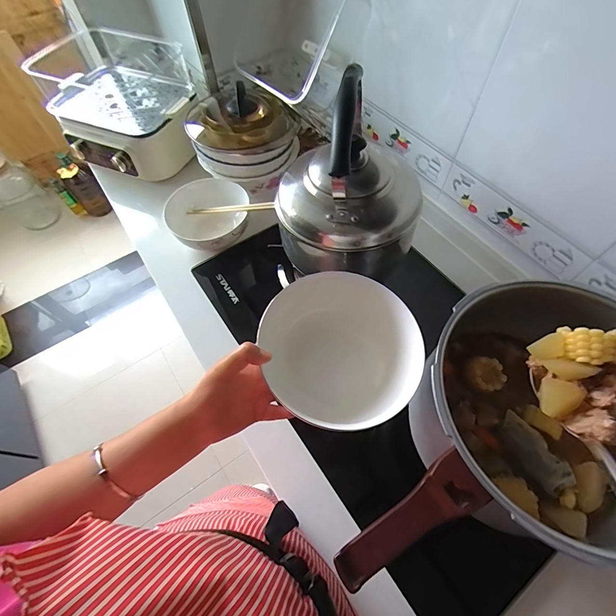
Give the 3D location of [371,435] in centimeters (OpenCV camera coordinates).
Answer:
(12.9, 25.7, 67.2)

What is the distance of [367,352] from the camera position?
1.317 ft

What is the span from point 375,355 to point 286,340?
10.9cm

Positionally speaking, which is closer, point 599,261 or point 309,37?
point 599,261

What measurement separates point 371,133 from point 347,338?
631 millimetres

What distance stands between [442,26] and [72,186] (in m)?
1.879

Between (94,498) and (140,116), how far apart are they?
863mm

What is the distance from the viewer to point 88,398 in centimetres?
151.1

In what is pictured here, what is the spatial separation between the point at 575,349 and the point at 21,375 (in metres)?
1.986

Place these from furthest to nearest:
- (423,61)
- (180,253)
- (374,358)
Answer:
(180,253), (423,61), (374,358)

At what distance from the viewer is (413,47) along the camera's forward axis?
26.29 inches

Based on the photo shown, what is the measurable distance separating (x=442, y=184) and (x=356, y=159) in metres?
0.336

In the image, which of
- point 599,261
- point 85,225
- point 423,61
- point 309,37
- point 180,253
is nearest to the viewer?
point 599,261

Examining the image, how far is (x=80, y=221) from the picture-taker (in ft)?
6.236

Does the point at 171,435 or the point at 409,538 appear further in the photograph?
the point at 171,435

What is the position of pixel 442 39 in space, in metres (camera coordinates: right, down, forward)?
(0.259, -0.518, 0.643)

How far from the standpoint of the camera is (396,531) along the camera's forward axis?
0.297m

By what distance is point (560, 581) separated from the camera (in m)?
0.452

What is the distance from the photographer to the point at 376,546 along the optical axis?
0.962 feet

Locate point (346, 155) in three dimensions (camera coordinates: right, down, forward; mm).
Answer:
(45, -176, 384)

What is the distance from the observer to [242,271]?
859 millimetres

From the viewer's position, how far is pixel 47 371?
154.4 centimetres

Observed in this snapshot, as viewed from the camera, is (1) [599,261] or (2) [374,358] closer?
(2) [374,358]
